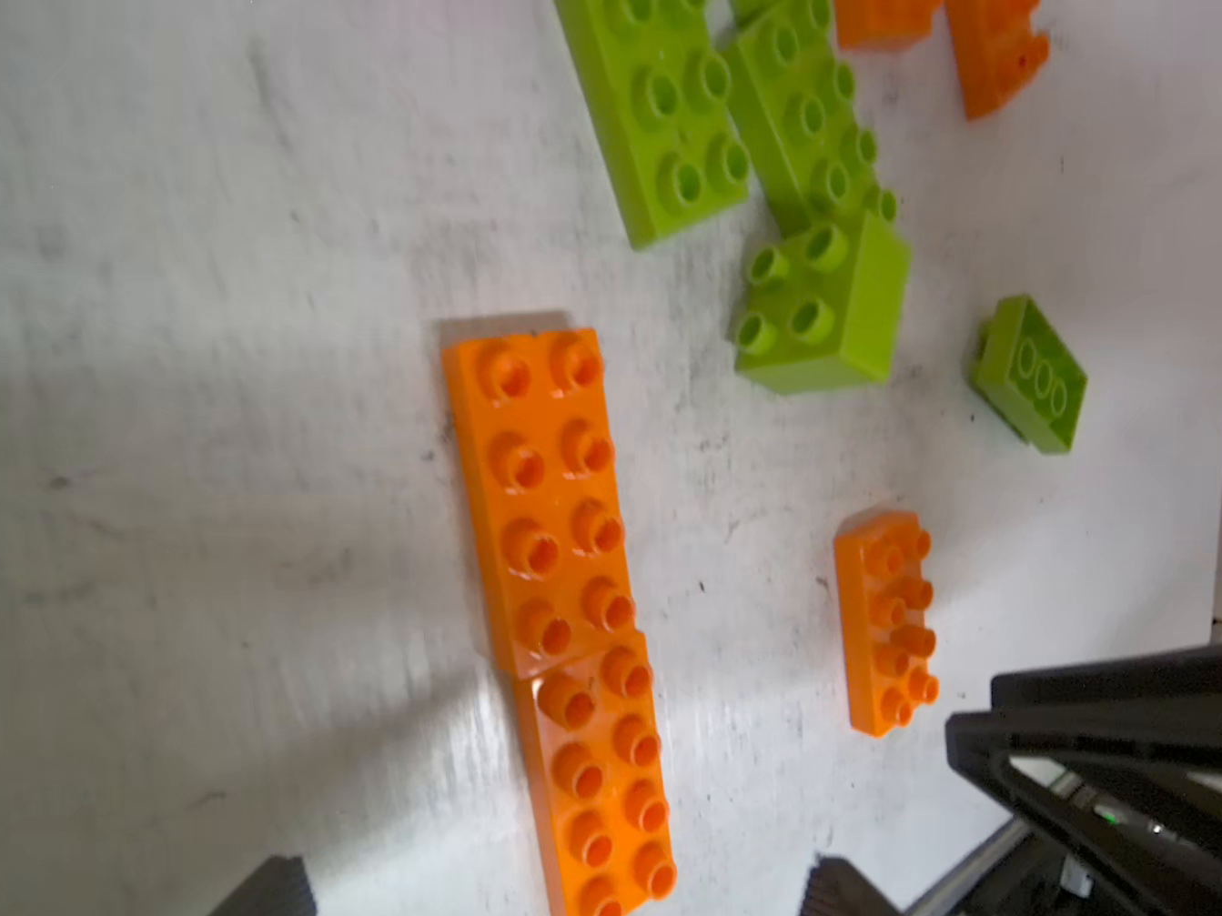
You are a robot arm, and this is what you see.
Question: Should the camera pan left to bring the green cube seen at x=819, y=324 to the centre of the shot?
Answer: no

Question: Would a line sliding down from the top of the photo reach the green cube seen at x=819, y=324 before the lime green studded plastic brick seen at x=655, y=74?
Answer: no

